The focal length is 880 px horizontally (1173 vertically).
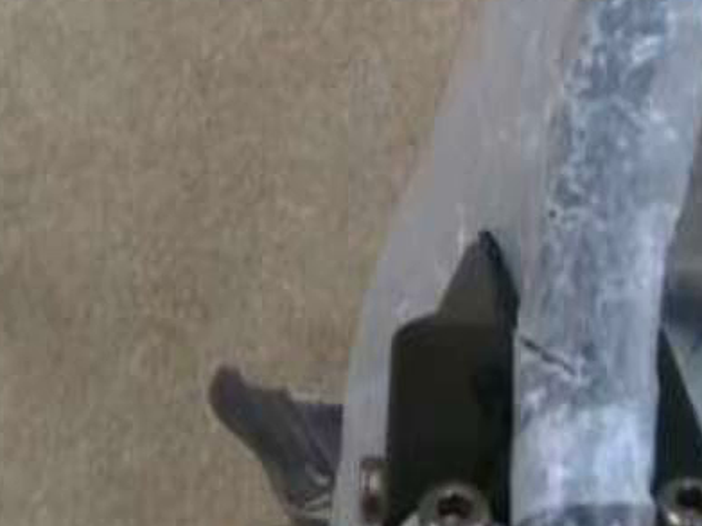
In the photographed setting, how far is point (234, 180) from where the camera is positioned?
0.437 metres

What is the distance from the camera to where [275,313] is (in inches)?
16.34

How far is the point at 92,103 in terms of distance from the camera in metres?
0.452

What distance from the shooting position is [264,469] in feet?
1.284

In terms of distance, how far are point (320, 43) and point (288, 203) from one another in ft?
0.232

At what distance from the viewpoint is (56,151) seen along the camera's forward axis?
0.443 metres

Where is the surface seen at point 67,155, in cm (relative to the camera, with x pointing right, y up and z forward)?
(-13.6, 3.9, 44.2)

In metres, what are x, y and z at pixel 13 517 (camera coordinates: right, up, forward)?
(-0.144, -0.083, 0.389)

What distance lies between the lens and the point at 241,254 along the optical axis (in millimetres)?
425

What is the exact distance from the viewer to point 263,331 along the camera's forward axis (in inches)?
16.25

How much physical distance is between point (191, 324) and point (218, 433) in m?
0.042

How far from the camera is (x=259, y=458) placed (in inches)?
15.45

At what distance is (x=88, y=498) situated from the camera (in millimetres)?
391

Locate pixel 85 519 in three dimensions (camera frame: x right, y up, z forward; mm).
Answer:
(-113, -84, 388)
